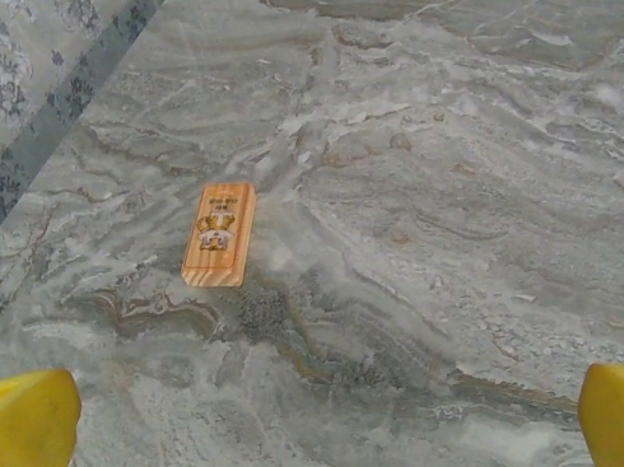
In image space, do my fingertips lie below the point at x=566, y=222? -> yes
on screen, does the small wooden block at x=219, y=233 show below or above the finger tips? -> above
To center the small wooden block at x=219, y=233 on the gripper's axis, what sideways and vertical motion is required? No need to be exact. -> 6 centimetres left / 6 centimetres down
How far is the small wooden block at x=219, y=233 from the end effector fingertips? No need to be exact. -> 18 centimetres
